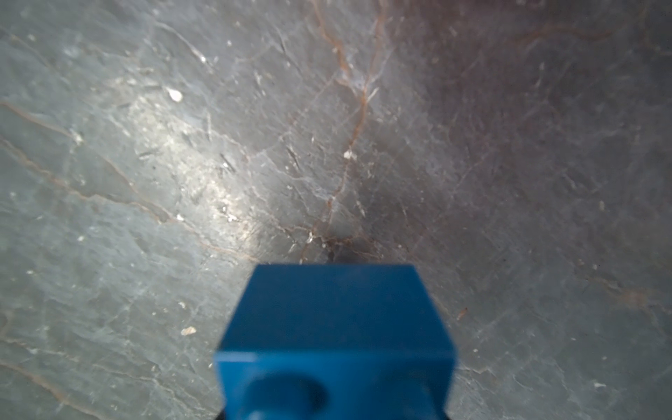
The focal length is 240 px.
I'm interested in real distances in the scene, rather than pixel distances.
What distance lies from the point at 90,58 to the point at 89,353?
111mm

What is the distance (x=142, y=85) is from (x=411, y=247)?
0.345 ft

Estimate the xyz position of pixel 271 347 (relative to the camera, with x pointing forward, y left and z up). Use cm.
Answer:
(5.0, 1.3, -2.9)

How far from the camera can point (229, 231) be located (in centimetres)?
8.8

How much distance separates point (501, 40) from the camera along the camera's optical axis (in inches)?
2.88

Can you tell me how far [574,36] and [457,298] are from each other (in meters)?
0.10

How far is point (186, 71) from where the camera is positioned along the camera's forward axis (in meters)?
0.07

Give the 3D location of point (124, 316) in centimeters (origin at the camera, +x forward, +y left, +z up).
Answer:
(9.7, 8.5, -4.4)

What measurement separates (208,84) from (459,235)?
0.10 metres

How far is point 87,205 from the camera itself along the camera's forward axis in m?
0.08

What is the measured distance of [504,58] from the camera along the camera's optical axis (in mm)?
75

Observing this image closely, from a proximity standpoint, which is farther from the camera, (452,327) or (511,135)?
(452,327)

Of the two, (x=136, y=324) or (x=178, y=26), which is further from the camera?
(x=136, y=324)

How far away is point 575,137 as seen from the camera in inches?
3.31

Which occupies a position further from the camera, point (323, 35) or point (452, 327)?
point (452, 327)

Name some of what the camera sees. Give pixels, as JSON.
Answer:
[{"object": "blue brick", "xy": [335, 328]}]

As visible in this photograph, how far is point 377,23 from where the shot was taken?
0.230ft

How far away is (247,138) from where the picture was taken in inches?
3.07
